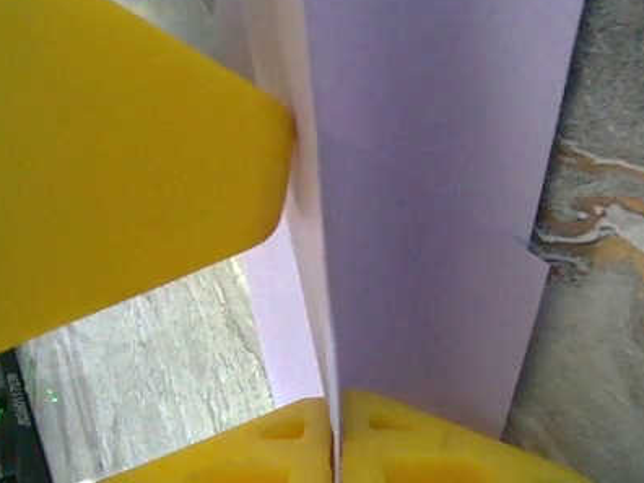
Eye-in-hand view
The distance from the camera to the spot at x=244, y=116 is sixty-one millimetres.
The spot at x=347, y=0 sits ninety-five millimetres from the camera.
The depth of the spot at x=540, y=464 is seventy millimetres.
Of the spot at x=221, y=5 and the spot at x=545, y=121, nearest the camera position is the spot at x=545, y=121.
